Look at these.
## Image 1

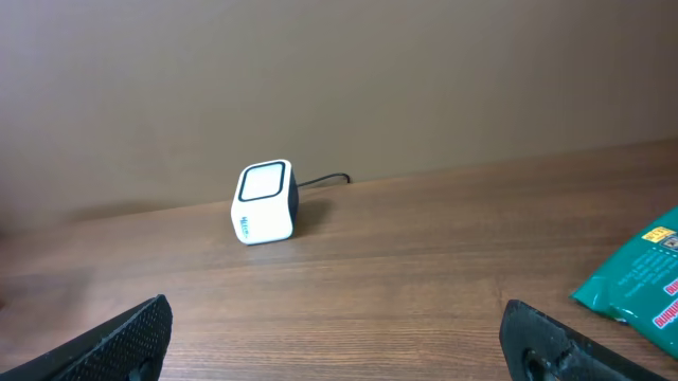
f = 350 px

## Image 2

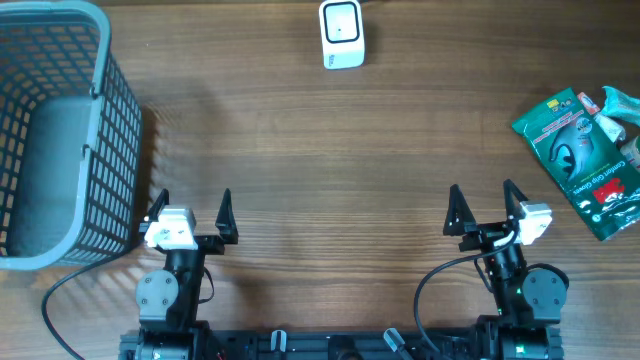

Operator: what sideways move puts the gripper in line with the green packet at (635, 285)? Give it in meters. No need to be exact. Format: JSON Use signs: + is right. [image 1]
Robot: {"right_m": 0.24}
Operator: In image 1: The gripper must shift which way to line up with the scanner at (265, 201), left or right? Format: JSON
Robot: {"value": "left"}
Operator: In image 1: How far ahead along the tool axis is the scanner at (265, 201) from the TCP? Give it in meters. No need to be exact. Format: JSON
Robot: {"value_m": 0.38}
